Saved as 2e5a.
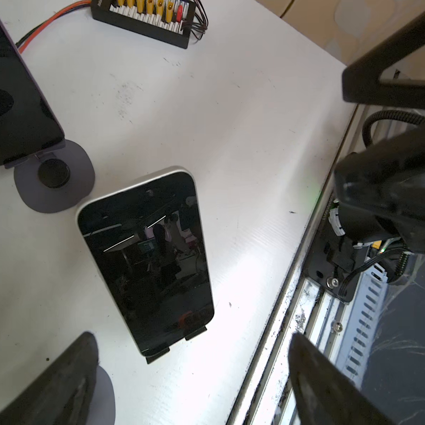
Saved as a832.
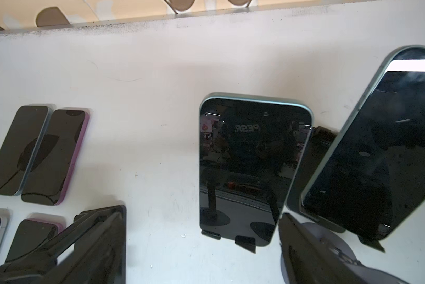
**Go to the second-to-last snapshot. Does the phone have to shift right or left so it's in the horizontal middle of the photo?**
right

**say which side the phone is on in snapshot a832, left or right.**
left

